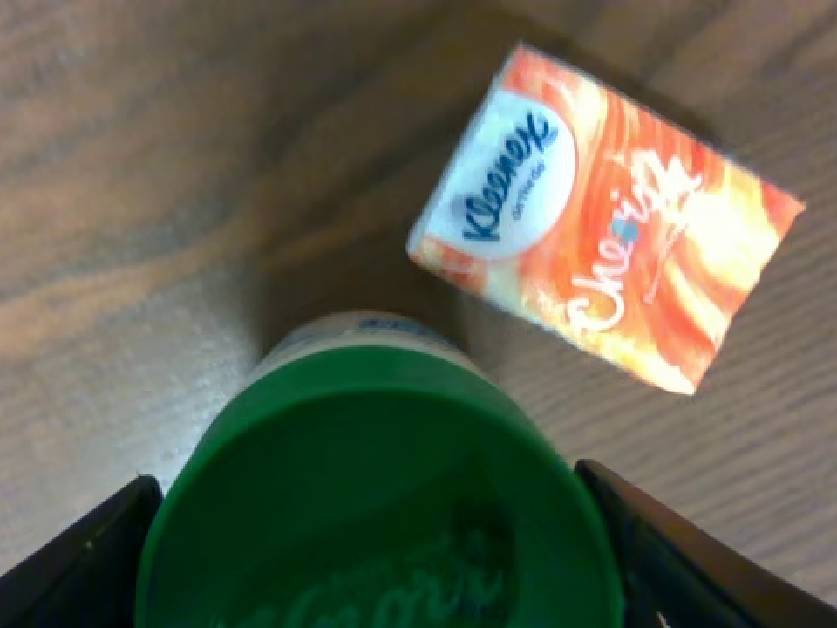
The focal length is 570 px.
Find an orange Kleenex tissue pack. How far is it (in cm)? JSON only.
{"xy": [597, 224], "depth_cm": 12.3}
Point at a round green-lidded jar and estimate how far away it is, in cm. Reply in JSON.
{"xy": [377, 506], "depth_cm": 7.7}
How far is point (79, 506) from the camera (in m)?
0.161
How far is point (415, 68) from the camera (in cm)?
14.9
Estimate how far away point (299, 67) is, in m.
0.149
